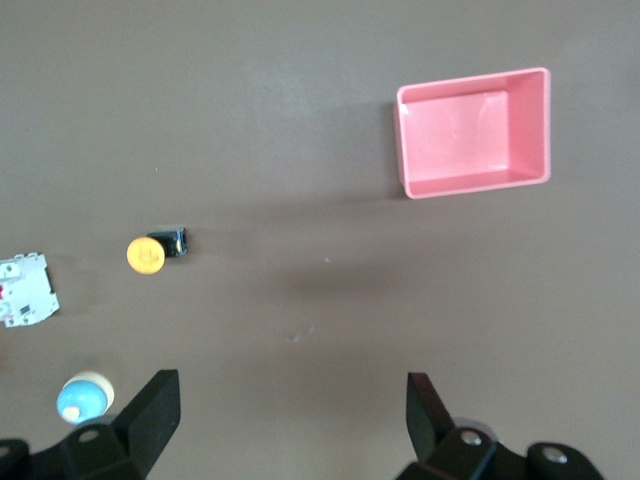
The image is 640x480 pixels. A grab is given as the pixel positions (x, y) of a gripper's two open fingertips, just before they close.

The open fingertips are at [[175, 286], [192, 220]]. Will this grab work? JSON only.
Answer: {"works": false, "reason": "slips"}

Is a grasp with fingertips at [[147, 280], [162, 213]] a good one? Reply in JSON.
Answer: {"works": true}

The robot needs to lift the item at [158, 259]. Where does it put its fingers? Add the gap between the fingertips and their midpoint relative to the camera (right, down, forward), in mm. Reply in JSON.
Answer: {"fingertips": [[141, 226], [172, 270]], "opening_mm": 59, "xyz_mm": [-182, 8, 425]}

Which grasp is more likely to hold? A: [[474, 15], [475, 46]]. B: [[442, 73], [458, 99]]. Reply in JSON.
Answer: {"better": "B", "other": "misses"}

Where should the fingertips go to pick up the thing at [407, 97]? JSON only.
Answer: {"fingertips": [[461, 70], [462, 99]]}

